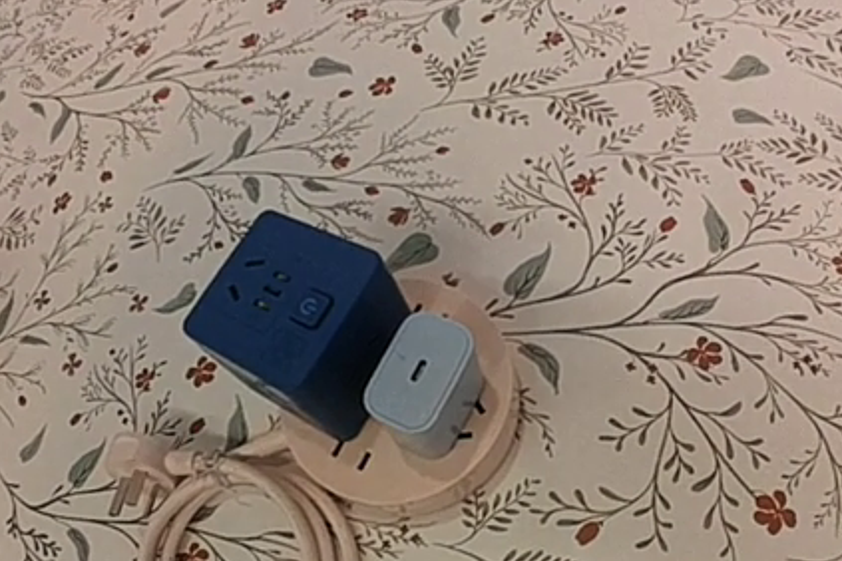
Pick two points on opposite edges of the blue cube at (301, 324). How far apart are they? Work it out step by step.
Actual span: about 6.2 cm
Opposite edges: (261, 393), (351, 243)
Span in the image = sqrt((351 - 261)^2 + (393 - 243)^2) = 175 px
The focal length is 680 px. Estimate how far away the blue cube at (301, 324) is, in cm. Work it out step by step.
Depth = focal length * actual span / span in the image = 680 * 6.2 / 175 = 24.1 cm
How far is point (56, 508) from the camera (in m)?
0.337
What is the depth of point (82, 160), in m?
0.448
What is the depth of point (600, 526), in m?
0.261
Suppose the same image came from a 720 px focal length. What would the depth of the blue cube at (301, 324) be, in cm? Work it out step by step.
Depth = focal length * actual span / span in the image = 720 * 6.2 / 175 = 25.5 cm
